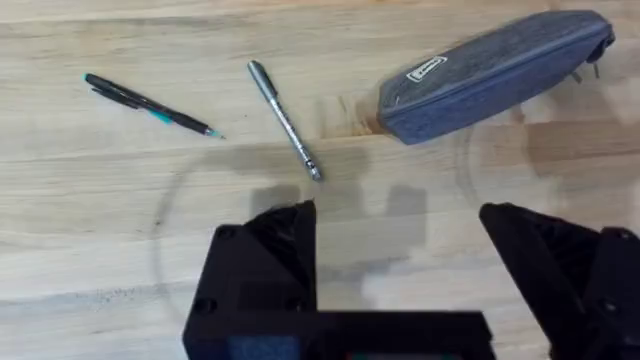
From where the picture was taken, the dark pen @ column 150, row 103 is about 37.3cm away.
Point column 381, row 75 sits 40.2cm from the camera.
In camera coordinates, point column 392, row 241 has a depth of 40.5cm.
The depth of the silvery pen @ column 285, row 119 is 38.6cm.
The estimated depth of point column 282, row 40 from the camera is 39.1cm.
Point column 631, row 112 has a depth from the camera of 43.2cm.
In this image, the depth of point column 588, row 90 is roughly 42.7cm.
